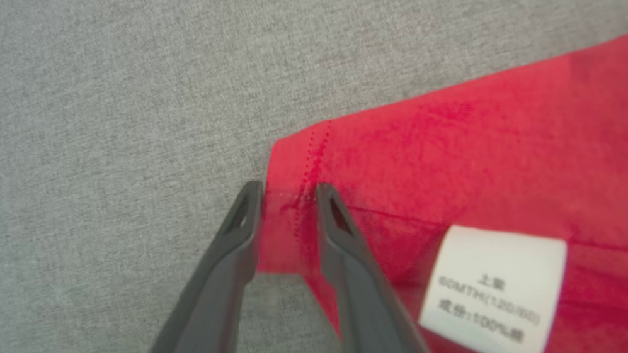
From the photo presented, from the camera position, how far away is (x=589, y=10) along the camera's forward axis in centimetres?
11.7

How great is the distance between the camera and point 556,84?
111 mm

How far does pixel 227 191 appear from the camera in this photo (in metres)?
0.12

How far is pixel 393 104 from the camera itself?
11.5 centimetres

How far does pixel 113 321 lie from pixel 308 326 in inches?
3.13

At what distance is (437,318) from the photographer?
0.244 feet

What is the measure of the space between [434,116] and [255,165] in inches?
2.62

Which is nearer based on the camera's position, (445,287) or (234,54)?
(445,287)

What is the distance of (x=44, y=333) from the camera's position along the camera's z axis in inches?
4.59

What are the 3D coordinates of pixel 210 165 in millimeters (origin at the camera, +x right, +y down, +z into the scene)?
(-40, -4, 117)

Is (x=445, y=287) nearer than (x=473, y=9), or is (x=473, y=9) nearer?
(x=445, y=287)

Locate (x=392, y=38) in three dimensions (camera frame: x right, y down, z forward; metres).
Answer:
(0.029, -0.052, 0.118)

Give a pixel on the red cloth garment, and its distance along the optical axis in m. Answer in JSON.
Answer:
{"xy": [474, 147], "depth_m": 0.110}

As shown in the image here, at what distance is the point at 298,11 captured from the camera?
0.396ft

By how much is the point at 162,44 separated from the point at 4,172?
0.10 meters

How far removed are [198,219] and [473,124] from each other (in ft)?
0.35

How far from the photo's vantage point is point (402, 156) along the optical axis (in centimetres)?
11.1
